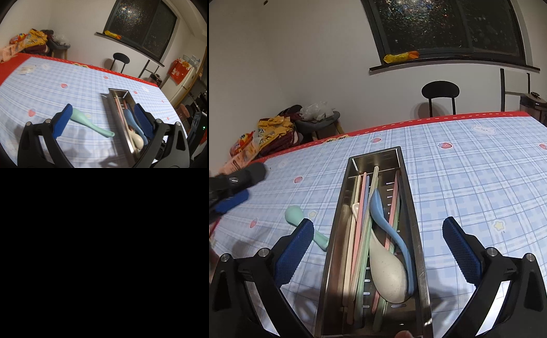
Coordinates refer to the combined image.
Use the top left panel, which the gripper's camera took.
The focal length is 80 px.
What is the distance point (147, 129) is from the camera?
2.66 inches

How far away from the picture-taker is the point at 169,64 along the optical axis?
139.0 cm

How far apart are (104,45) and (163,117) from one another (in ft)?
3.645

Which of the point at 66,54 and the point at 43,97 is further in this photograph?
the point at 66,54

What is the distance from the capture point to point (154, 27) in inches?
39.44

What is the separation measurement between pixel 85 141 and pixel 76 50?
45.31 inches

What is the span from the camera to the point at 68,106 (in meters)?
0.102

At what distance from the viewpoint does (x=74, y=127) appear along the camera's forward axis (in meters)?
0.174

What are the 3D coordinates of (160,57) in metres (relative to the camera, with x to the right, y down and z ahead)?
(1.292, -0.585, 1.419)

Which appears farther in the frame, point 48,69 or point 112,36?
point 112,36

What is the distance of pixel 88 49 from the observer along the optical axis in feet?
3.553

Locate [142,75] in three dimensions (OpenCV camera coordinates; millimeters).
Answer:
(805, -160, 1501)

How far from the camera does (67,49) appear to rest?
1.019 metres

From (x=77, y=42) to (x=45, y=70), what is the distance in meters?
0.868

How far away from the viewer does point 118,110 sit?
0.250 m

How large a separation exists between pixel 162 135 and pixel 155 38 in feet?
5.759

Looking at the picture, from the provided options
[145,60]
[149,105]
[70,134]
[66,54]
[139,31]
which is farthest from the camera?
[145,60]
